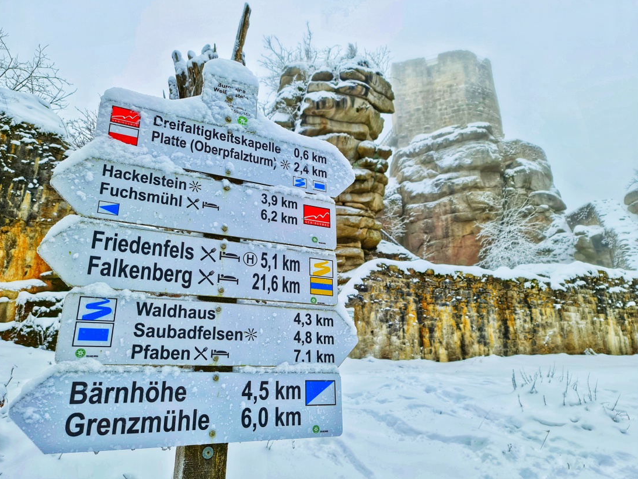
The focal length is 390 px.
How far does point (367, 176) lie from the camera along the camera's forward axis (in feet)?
42.5

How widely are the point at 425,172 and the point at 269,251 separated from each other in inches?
810

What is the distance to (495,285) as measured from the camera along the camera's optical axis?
863cm

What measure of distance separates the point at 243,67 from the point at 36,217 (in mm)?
5993

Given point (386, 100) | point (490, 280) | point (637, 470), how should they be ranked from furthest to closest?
point (386, 100), point (490, 280), point (637, 470)

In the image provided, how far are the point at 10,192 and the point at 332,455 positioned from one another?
6.63m

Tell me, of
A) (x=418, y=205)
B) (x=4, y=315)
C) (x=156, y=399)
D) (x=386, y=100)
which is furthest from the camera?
(x=418, y=205)

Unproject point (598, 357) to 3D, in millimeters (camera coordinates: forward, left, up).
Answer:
(8309, -6011, -2546)

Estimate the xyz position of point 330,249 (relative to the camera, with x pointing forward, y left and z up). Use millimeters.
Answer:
(2276, -69, -58)

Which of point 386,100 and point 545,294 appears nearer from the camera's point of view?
point 545,294

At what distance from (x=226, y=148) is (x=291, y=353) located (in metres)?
1.17

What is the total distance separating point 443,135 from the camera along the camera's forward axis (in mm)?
22098

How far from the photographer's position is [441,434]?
131 inches

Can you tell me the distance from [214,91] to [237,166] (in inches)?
18.1

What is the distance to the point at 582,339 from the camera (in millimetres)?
8841

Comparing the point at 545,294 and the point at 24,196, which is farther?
the point at 545,294

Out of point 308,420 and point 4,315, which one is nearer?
point 308,420

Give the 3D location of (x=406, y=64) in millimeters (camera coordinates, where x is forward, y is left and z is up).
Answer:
(26678, -6047, 12099)

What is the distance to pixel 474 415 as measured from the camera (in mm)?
3754

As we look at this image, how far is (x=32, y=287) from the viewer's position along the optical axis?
242 inches

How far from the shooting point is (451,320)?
7.99 m

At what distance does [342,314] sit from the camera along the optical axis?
2135mm

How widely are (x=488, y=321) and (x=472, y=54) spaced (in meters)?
23.2
